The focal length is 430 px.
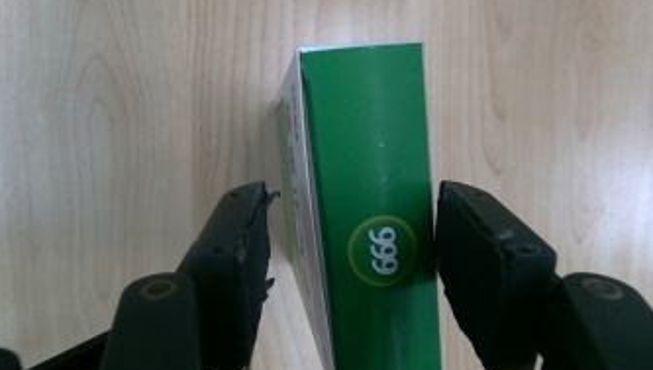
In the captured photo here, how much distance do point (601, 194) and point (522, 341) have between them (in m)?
0.245

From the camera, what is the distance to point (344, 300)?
0.098m

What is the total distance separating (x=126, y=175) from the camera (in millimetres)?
218

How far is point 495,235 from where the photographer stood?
75mm

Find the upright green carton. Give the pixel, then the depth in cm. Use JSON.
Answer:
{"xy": [371, 224], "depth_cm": 9.7}

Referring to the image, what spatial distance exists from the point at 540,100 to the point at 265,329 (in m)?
0.212

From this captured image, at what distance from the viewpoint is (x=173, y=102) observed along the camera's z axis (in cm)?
21.9

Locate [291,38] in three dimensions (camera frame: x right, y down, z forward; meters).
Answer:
(-0.019, -0.078, 0.226)

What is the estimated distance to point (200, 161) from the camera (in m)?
0.225

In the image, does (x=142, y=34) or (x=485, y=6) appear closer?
(x=142, y=34)

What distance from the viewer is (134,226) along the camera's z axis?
0.222 metres

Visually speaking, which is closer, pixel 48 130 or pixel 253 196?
pixel 253 196

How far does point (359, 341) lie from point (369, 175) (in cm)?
4.2

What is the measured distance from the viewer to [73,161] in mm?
213

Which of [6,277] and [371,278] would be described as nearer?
[371,278]

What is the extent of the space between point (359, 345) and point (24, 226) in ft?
0.646

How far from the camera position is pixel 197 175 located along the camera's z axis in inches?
8.87

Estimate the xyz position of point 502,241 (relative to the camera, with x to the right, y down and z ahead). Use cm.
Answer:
(3.0, 1.0, 7.3)
